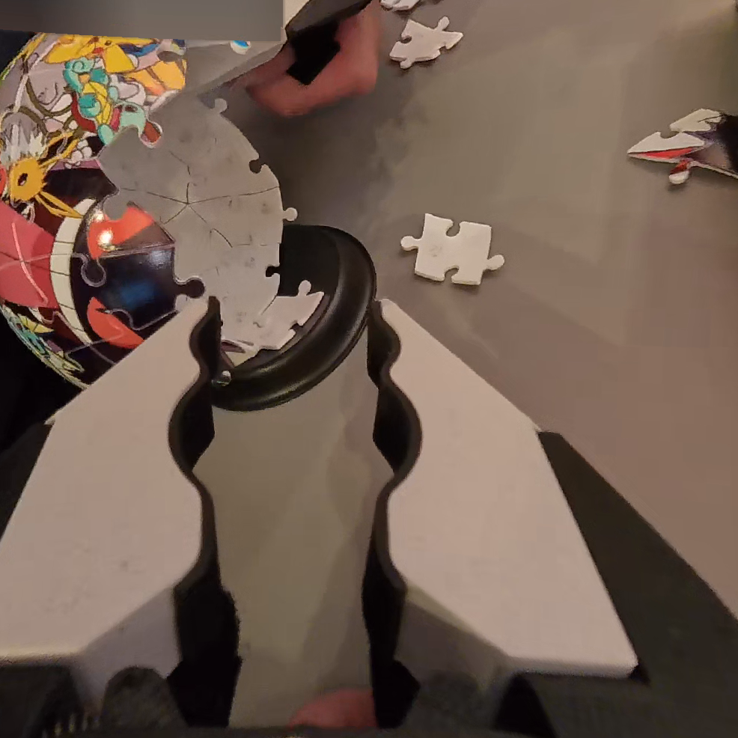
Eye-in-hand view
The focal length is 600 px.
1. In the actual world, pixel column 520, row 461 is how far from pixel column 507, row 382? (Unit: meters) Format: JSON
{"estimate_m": 0.10}
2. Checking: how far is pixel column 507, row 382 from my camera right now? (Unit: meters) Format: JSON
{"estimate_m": 0.19}
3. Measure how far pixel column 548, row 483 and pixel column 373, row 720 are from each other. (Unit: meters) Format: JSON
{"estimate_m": 0.10}
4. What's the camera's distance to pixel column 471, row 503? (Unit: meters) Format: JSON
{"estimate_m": 0.08}
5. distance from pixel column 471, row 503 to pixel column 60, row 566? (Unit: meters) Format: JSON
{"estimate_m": 0.05}
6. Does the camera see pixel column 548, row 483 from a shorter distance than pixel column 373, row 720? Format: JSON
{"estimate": true}
